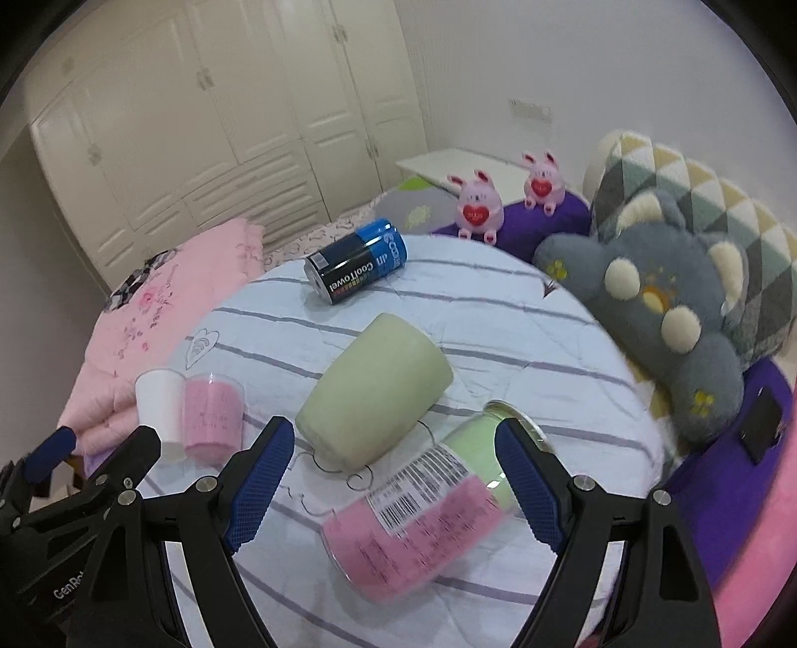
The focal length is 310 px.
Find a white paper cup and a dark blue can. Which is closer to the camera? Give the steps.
White paper cup: at (159, 388), depth ≈ 24.6 cm
Dark blue can: at (366, 255), depth ≈ 33.1 cm
Depths: 24.6 < 33.1
Answer: white paper cup
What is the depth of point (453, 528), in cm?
13.0
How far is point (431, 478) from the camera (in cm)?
14.7
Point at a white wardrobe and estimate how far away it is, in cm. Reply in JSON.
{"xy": [181, 149], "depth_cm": 115.8}
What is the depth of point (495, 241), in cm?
62.7
